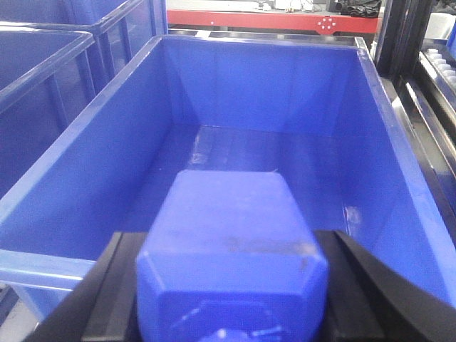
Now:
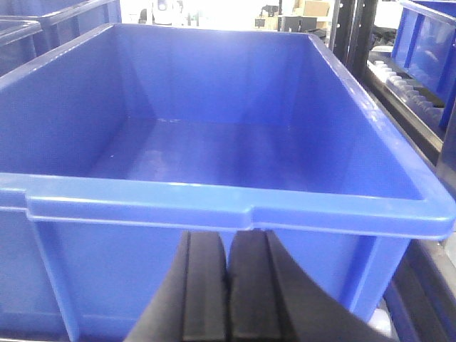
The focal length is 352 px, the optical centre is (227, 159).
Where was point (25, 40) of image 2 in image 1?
[80, 55]
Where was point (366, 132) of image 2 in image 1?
[407, 201]
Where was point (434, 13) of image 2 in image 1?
out of view
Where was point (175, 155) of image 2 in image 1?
[218, 169]
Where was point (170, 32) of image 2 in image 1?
[215, 44]
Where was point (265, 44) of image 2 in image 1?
[311, 58]
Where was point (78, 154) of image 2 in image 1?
[131, 174]
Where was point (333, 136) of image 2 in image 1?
[374, 179]
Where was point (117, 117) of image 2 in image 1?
[164, 127]
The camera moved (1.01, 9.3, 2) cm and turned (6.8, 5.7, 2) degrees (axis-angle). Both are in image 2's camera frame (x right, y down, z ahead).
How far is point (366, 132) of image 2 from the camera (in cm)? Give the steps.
In image 1: (407, 201)
Lens distortion: small
With the camera's turn undone = (407, 201) rotated by (-6.8, -5.7, -2) degrees = (370, 236)
Shift in y = 236 - 132 = 104 px
Pixels from centre = 236 - 159 = 77 px
Depth = (focal length * move down - pixels from centre * move ahead) / shift = (352 * 9.3 - 77 * 2) / 104 = (3273.6 - 154) / 104 = 3119.6 / 104 = 30.0 cm
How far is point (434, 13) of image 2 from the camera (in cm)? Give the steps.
In image 1: out of view, so can't triangulate
Estimated depth ~ 82.3 cm
